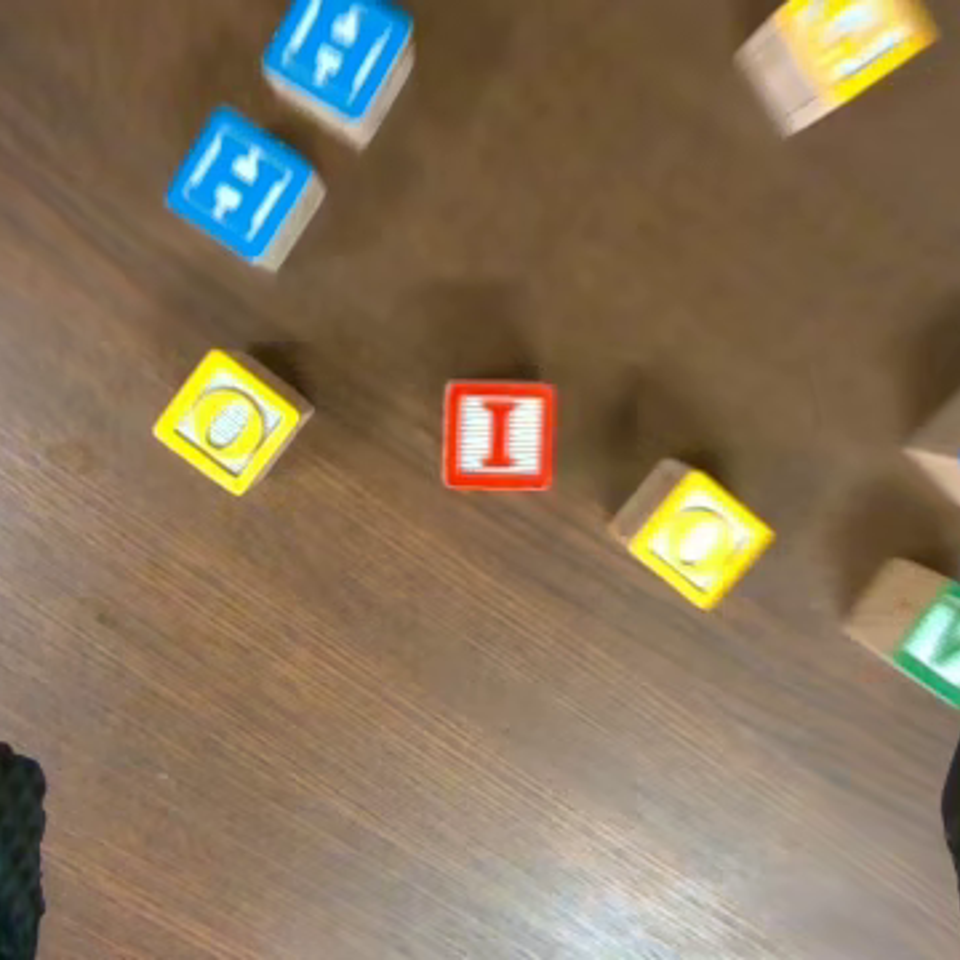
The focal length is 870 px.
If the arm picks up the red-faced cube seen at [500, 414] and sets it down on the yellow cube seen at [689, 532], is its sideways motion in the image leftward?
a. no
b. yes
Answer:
a
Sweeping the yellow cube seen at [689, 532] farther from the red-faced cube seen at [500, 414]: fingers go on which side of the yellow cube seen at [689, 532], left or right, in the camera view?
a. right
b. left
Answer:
b
